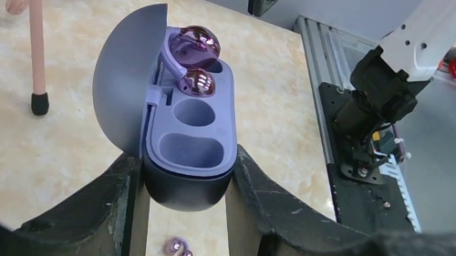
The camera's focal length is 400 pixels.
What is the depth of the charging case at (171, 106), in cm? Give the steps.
Physical size ≈ 6.1 cm
Edge pixels: (114, 30), (228, 183)
Size in the image = √((228 − 114)² + (183 − 30)²) = 191 px
Depth = focal length × physical size / size in the image = 400 × 6.1 / 191 = 12.8 cm
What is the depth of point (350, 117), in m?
0.592
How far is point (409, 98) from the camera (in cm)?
51.1
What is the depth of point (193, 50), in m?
0.142
